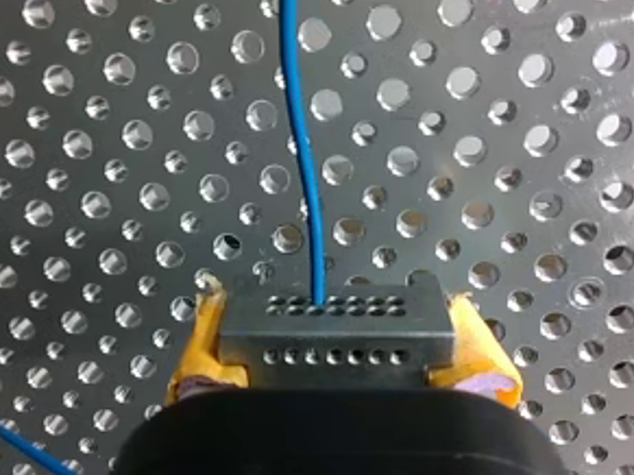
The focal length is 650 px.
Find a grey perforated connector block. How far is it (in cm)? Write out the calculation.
Position in the image: (364, 340)
Opposite edges: (218, 344), (451, 330)
Span in the image = sqrt((451 - 218)^2 + (344 - 330)^2) = 233 px
Physical span ≈ 4.0 cm
Distance from the camera = focal length * physical span / span in the image = 650 * 4.0 / 233 = 11.2 cm
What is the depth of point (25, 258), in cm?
22.3
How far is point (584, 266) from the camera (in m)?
0.20
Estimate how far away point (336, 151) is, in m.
0.20
